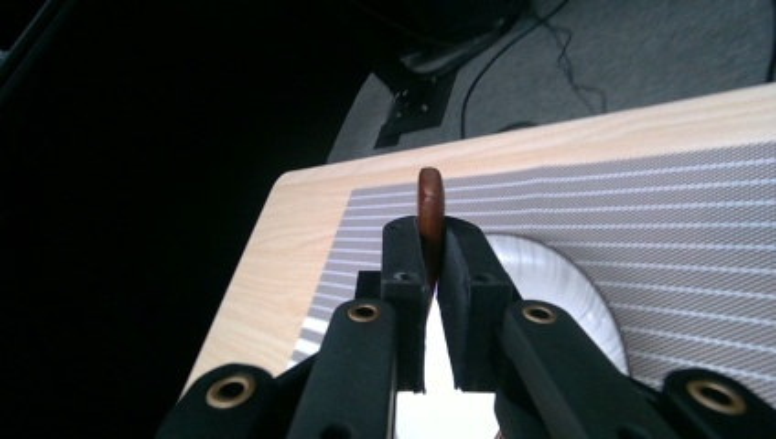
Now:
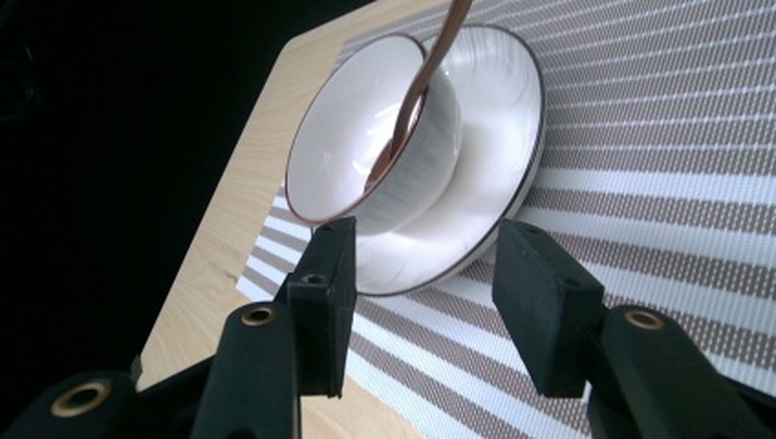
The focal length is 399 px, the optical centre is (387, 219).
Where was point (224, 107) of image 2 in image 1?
[198, 215]
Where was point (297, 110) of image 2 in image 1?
[303, 259]
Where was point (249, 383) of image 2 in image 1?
on the gripper
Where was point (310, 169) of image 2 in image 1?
hidden
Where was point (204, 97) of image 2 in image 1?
[178, 207]
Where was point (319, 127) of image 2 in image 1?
hidden
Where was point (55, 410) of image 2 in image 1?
on the gripper
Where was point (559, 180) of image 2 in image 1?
hidden
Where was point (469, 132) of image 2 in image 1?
hidden
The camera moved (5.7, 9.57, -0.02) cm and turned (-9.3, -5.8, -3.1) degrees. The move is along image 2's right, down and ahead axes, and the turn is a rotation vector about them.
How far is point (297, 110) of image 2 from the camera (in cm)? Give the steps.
Same point in image 1: (303, 259)
Lens distortion: small
Corrected for the turn = (303, 259) rotated by (9.3, 5.8, 3.1) degrees = (344, 190)
Disparity in y = 190 - 110 = 80 px
Pixels from centre = 190 - 219 = -29 px
Depth = (focal length * move down - pixels from centre * move ahead) / disparity = (399 * 9.57 - (-29) * (-0.02)) / 80 = (3818.43 - 0.58) / 80 = 3817.85 / 80 = 47.7 cm
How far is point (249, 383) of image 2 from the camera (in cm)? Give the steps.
Same point in image 1: it moves with the camera, so can't triangulate
Depth by eye ≈ 5.5 cm
